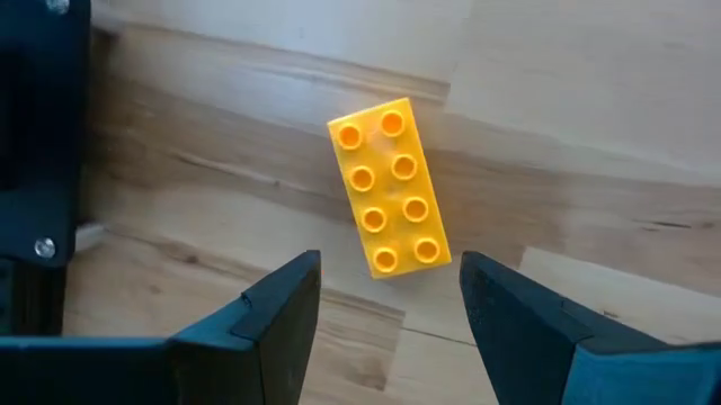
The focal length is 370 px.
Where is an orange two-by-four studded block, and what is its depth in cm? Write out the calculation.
Position in the image: (374, 135)
Opposite edges: (367, 109), (411, 271)
Size in pixels = √((411 - 367)² + (271 - 109)²) = 168 px
Physical size ≈ 6.3 cm
Distance from the camera = focal length · physical size / size in pixels = 370 · 6.3 / 168 = 13.9 cm
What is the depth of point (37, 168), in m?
0.16
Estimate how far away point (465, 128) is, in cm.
14.8
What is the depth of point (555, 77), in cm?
13.8
